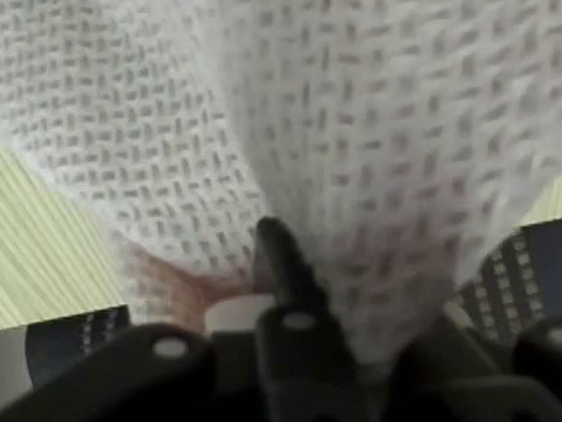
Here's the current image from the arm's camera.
Relative to the spot at (149,356), the spot at (193,236) is further back by 4 centimeters.
The spot at (506,150) is at a depth of 14 centimeters.
The spot at (405,302) lies at roughly 14 centimeters from the camera.
The spot at (493,52) lies at roughly 13 centimeters from the camera.
As the crow flies, the spot at (193,236) to the spot at (301,69) is 4 centimeters.
Along the camera's viewing axis, the spot at (301,69) is 14 centimeters out.
The 3D distance between the spot at (405,302) and the spot at (493,52) comes to 4 centimeters.
From the viewpoint of this photo, the spot at (151,153) is 16 centimeters away.
